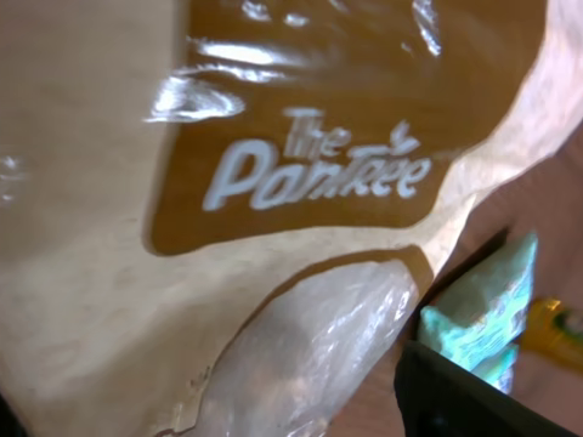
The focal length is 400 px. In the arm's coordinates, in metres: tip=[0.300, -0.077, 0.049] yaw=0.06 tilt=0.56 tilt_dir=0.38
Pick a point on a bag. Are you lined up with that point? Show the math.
Bag: pixel (117, 242)
Where the gripper would land: (147, 269)
Offset right in the image ≈ -0.010 m
Offset up in the image ≈ 0.013 m
Image right, in the arm's axes = (cos(yaw), sin(yaw)) = (cos(0.06), sin(0.06)) = (0.998, 0.060)
Image up, in the arm's axes = (-sin(yaw), cos(yaw)) = (-0.060, 0.998)
Move = offset right × image right + offset up × image up = -0.010 × (0.998, 0.060) + 0.013 × (-0.060, 0.998) = (-0.011, 0.012) m
Target = tip + move = (0.300, -0.077) + (-0.011, 0.012) = (0.289, -0.065) m
Length of the move = √((-0.011)² + 0.012²) = 0.016 m
Lined up (within 0.02 m)? 0.016 < 0.02, so yes
